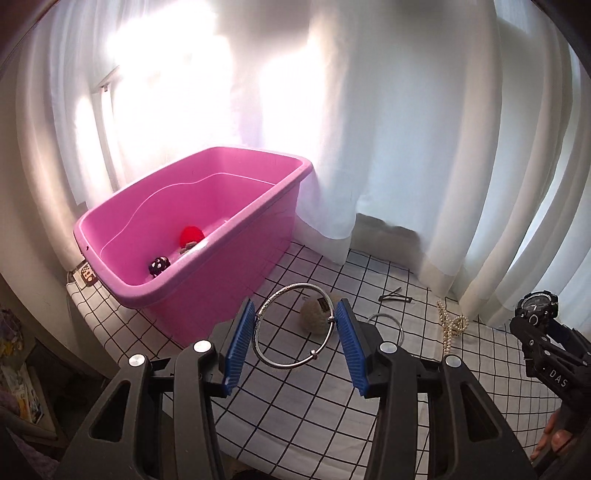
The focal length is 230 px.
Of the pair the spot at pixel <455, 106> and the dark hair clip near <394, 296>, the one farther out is the dark hair clip near <394, 296>.
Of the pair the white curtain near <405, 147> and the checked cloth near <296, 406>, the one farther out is the white curtain.
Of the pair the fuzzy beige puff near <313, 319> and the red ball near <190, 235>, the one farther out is the red ball.
